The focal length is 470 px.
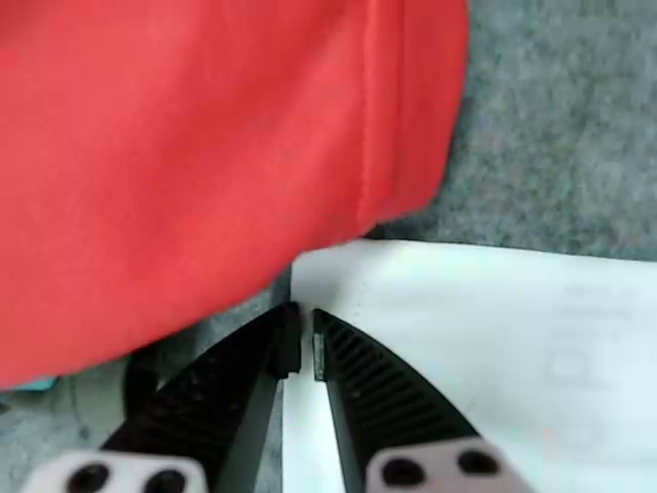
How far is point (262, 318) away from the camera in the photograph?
11.7cm

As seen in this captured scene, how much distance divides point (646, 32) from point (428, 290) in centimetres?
7.9

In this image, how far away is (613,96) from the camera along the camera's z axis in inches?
4.36

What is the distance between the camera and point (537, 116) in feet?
0.366

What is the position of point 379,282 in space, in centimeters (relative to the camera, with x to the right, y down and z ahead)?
(1.6, 1.1, 12.1)

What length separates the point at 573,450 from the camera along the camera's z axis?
12.5cm

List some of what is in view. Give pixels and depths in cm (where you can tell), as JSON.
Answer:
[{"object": "red shirt", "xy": [204, 154]}, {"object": "white shirt", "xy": [494, 338], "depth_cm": 12.1}]

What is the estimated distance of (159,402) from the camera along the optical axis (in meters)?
0.091

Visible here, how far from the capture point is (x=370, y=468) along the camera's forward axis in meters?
0.073

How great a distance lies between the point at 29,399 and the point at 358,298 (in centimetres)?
8.9

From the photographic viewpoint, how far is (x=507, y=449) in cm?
12.6

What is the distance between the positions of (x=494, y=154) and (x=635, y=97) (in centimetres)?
3.5

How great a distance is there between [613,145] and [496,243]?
0.117 ft

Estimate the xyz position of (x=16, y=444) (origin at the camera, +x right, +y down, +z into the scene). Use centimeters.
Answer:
(-8.0, 5.4, 12.4)

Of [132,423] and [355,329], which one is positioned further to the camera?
[355,329]

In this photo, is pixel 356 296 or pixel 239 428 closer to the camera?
pixel 239 428

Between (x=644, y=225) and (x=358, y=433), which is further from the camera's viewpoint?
(x=644, y=225)

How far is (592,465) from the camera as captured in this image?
4.96 inches
